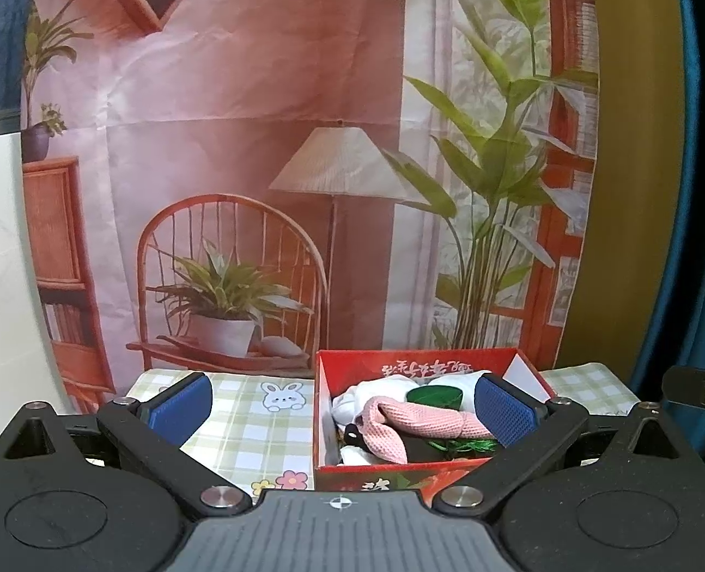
| the point at x=533, y=138 camera depth | 632 millimeters |
| d(the point at x=639, y=111, the point at x=380, y=384) | 734 millimeters |
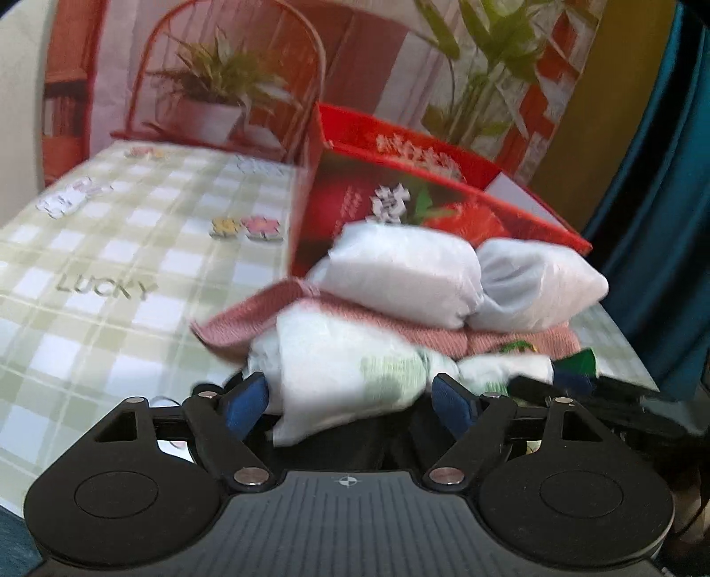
| the point at x=527, y=209 camera depth | 380 millimeters |
| d(the point at x=370, y=294, the point at x=475, y=31) | 606 millimeters |
